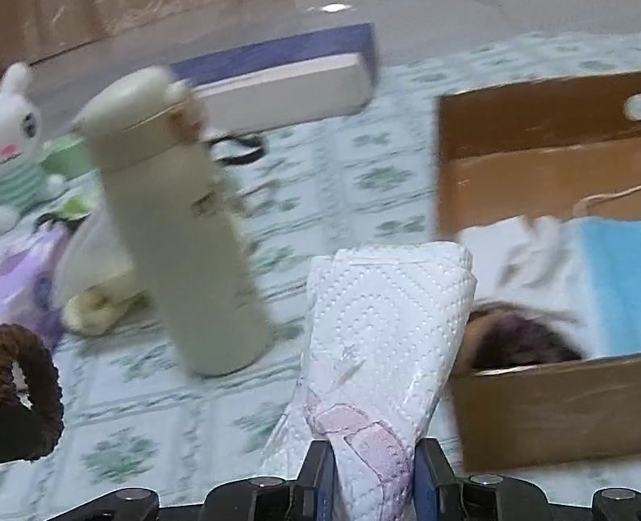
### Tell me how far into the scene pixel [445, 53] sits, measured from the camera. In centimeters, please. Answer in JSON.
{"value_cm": 81.1}

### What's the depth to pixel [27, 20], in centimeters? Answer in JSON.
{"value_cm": 203.2}

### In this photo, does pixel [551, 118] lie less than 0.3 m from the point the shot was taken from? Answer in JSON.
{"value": false}

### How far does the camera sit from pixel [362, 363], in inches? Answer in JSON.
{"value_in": 6.1}

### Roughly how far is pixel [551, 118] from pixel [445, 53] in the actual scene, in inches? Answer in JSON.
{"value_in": 14.6}

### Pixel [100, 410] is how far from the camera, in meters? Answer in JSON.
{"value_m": 0.362}

